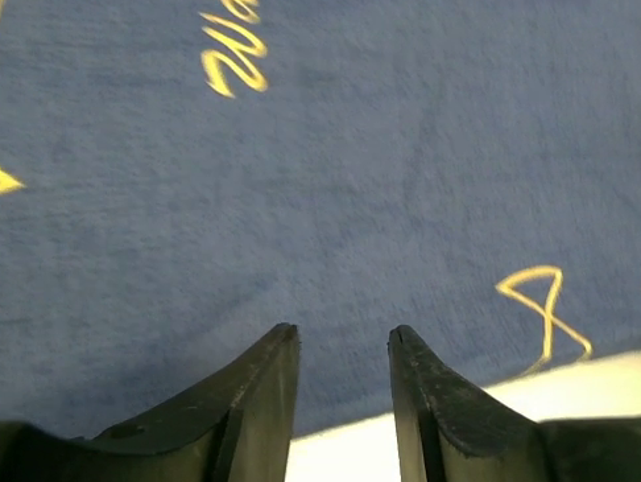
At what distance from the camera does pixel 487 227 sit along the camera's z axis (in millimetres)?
260

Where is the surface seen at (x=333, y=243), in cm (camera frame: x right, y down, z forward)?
(0.6, 0.1, 22.7)

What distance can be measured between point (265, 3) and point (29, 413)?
18.7 cm

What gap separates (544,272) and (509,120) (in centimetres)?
8.6

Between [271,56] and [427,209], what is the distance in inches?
3.92

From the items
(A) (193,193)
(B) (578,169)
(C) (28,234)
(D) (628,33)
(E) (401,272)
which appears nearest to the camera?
(C) (28,234)

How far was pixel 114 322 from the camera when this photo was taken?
18.9 cm

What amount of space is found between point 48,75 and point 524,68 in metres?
0.239

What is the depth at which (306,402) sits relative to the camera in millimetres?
202

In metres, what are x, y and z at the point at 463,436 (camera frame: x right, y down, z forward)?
(0.020, 0.027, 0.068)

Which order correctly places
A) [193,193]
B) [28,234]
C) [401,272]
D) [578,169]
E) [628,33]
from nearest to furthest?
[28,234]
[193,193]
[401,272]
[578,169]
[628,33]

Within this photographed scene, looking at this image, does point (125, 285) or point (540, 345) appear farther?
point (540, 345)

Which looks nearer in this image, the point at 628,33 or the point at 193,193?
the point at 193,193

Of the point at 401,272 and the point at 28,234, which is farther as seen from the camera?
the point at 401,272

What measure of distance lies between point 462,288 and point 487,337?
2.6 cm

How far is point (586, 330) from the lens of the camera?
258 mm

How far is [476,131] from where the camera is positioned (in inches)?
10.60

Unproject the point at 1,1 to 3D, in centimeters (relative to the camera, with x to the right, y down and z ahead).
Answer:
(-11.0, -8.2, 19.3)

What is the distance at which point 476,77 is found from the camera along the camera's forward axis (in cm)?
27.7

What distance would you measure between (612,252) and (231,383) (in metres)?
0.269

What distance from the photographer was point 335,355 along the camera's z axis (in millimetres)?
211

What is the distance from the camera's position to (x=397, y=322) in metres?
0.225

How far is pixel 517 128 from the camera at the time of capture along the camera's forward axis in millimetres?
282
